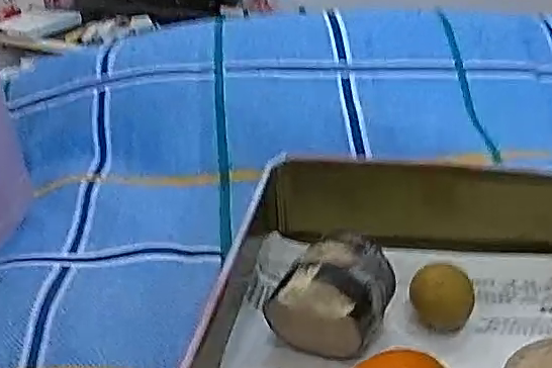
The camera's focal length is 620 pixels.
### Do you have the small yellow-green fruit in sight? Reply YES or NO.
YES.

